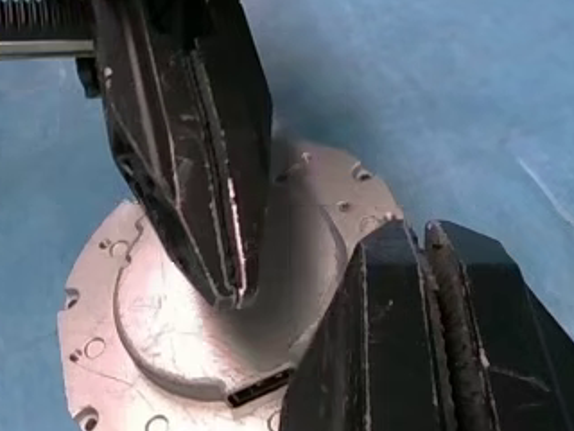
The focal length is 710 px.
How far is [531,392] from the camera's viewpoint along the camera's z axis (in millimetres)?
65

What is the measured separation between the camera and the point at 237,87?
0.13 meters

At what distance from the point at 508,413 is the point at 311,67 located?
21.6 cm

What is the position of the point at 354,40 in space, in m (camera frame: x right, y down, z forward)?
(0.026, -0.067, 0.270)

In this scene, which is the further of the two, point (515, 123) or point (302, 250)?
point (515, 123)

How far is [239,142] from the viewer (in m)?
0.13

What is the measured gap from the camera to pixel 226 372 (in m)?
0.16

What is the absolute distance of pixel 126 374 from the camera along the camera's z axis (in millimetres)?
165

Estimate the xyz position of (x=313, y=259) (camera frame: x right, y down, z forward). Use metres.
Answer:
(0.006, 0.010, 0.171)

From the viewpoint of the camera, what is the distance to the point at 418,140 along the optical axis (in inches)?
9.34

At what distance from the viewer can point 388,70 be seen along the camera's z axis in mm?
257

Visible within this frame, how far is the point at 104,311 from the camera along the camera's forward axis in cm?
17.5

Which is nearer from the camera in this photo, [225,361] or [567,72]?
[225,361]

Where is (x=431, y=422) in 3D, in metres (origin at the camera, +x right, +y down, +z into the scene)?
(0.013, 0.018, 0.062)

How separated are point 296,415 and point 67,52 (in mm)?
120

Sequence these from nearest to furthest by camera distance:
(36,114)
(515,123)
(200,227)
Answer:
1. (200,227)
2. (515,123)
3. (36,114)

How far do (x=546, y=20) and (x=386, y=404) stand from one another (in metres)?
0.23

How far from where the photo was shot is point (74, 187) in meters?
0.25

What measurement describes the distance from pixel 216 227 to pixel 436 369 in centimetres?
5.9

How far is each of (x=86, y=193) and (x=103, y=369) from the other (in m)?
0.10

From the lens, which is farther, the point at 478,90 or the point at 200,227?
the point at 478,90

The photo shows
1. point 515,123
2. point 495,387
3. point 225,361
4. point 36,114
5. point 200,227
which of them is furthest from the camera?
point 36,114

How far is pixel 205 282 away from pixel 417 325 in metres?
0.06
